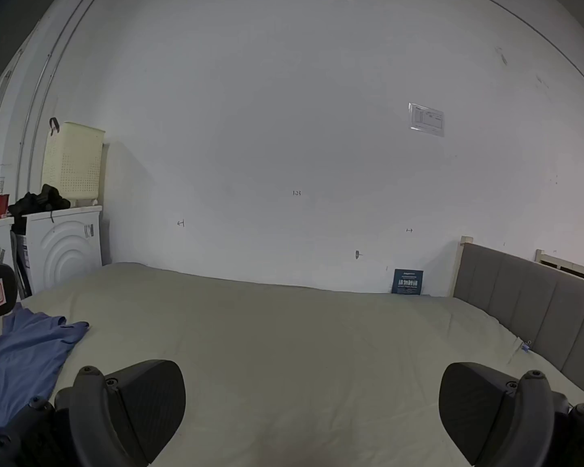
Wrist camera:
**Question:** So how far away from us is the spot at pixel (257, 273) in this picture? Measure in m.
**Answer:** 1.194 meters

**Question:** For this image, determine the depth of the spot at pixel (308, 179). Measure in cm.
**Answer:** 112.8 centimeters

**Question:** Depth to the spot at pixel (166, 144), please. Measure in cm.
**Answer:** 118.4 centimeters

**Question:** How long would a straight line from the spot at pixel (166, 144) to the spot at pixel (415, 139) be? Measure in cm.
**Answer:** 139.2 centimeters

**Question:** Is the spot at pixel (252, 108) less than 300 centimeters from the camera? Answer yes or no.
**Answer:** Yes

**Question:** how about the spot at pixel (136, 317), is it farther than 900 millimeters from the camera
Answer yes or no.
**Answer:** No

